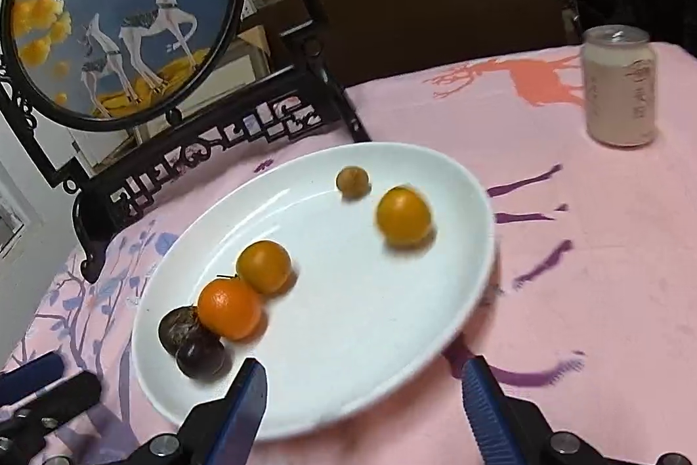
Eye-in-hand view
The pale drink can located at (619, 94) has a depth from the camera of 24.0 centimeters.
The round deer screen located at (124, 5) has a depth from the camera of 31.2 centimeters.
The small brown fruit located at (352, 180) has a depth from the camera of 31.2 centimeters.
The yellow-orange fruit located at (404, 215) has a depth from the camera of 24.8 centimeters.
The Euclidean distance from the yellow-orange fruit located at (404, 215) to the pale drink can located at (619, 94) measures 19.2 centimeters.
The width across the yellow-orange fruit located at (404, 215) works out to 3.6 centimeters.
